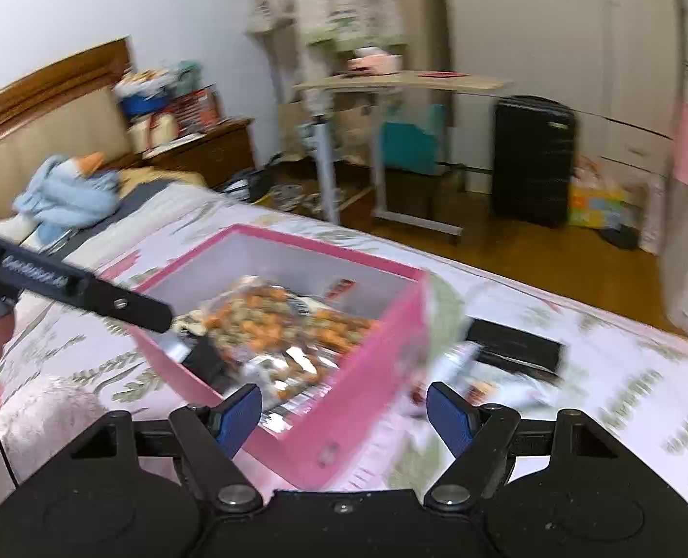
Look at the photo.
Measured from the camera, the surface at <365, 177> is 167 centimetres away.
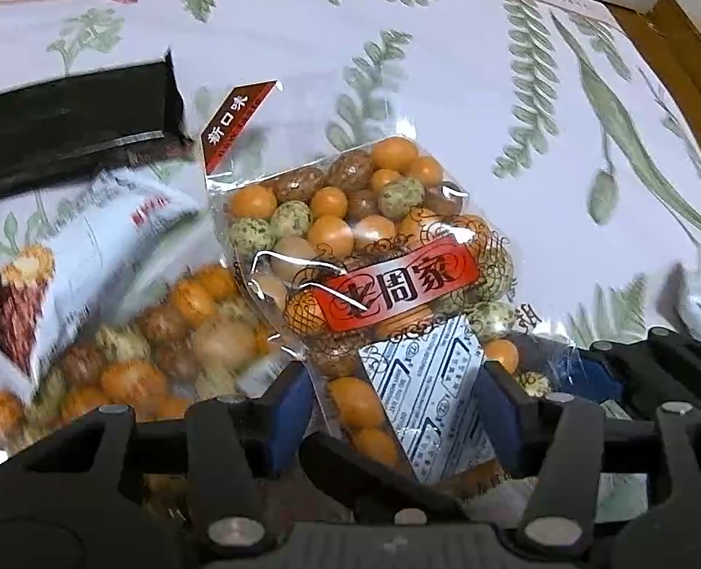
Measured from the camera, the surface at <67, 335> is 15 centimetres away.
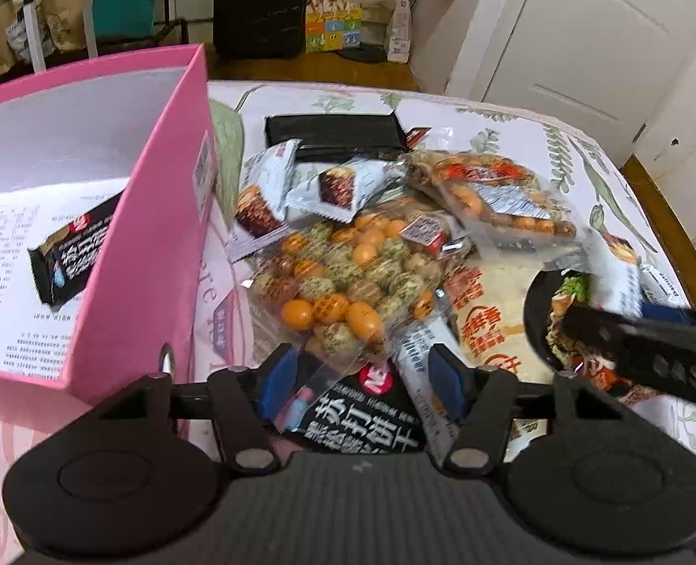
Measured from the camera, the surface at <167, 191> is 15 centimetres away.
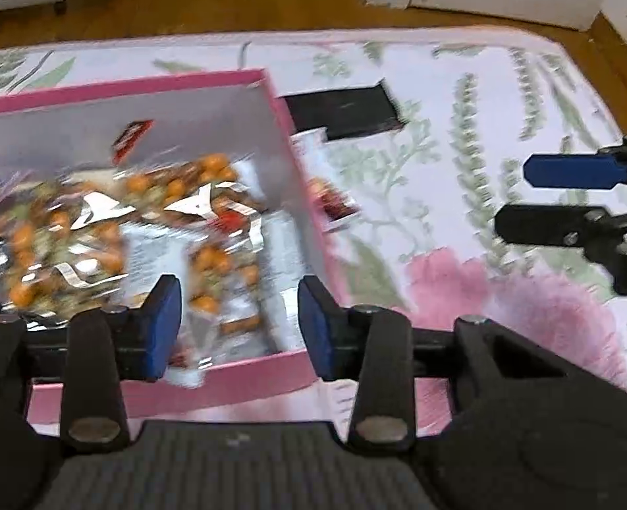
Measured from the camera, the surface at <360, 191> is 43 centimetres away.
